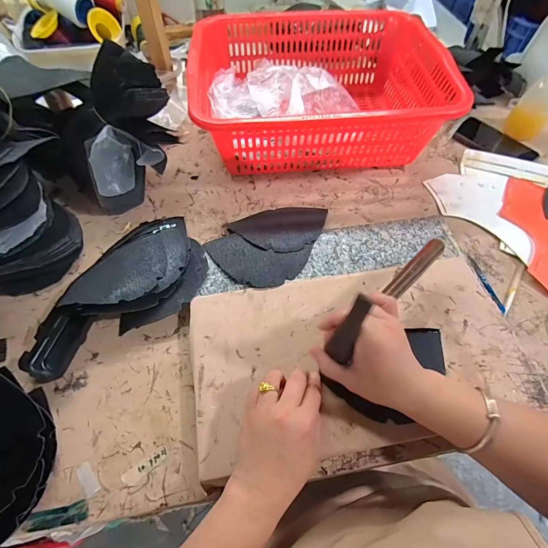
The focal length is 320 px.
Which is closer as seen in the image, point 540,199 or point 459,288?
point 459,288

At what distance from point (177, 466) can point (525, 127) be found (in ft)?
2.677

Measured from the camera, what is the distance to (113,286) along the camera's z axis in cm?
40.2

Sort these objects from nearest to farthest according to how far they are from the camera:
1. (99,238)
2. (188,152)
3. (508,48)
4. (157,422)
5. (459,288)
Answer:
(157,422) → (459,288) → (99,238) → (188,152) → (508,48)

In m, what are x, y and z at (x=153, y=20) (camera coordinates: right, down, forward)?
(-0.228, -0.479, 0.624)

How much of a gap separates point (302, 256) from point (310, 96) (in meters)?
0.292

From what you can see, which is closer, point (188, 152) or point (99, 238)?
point (99, 238)

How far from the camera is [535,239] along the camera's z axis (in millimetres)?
492

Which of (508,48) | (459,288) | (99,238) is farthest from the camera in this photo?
(508,48)

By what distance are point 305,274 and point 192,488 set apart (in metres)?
0.286

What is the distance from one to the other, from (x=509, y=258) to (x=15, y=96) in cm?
76.4

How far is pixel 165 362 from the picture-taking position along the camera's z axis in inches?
15.71

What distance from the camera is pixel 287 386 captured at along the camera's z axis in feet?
1.053

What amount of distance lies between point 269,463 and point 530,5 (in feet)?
3.560

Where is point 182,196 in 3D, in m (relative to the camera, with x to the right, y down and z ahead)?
(-0.158, -0.133, 0.557)

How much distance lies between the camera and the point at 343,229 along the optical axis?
19.51 inches

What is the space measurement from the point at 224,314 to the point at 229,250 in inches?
4.00

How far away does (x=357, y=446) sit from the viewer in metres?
0.333

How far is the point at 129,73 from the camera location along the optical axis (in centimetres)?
45.0

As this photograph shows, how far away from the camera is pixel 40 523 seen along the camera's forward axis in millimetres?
303

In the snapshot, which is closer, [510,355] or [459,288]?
[510,355]

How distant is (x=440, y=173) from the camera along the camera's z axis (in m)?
0.594

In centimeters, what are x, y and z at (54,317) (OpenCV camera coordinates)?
(-27.7, 5.6, 40.3)
